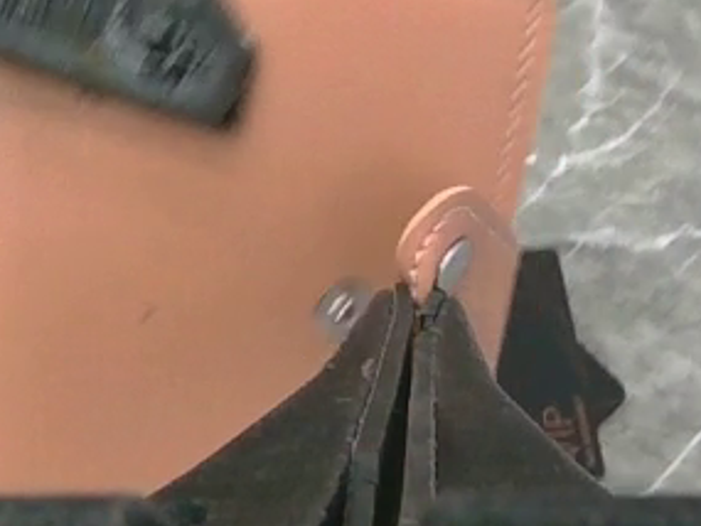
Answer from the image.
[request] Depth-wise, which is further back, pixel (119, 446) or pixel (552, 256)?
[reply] pixel (552, 256)
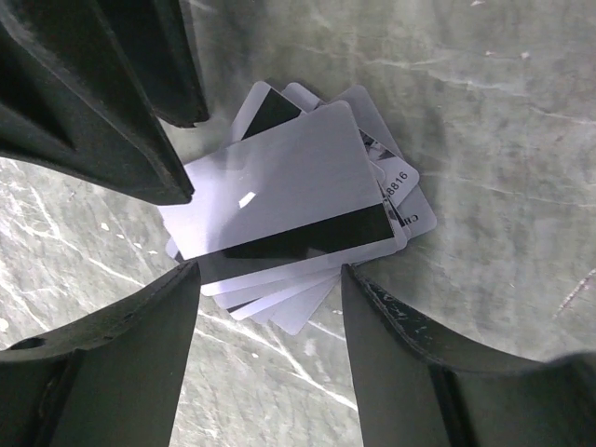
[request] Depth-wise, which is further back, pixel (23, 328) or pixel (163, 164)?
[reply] pixel (23, 328)
